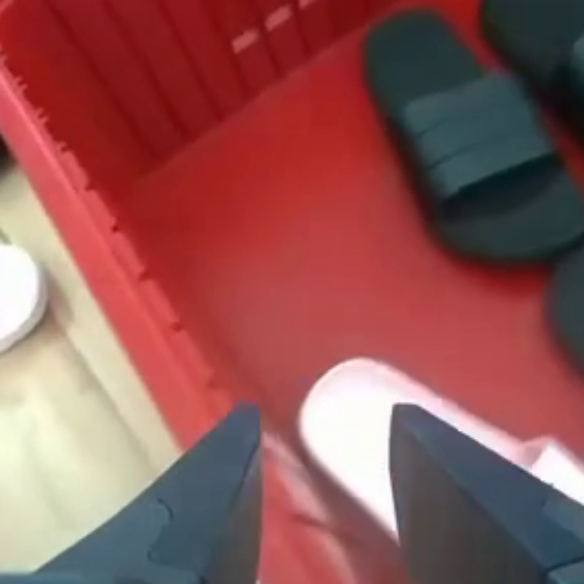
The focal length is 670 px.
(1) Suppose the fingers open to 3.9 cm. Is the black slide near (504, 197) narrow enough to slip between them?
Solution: no
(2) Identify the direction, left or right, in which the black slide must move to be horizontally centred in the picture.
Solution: left
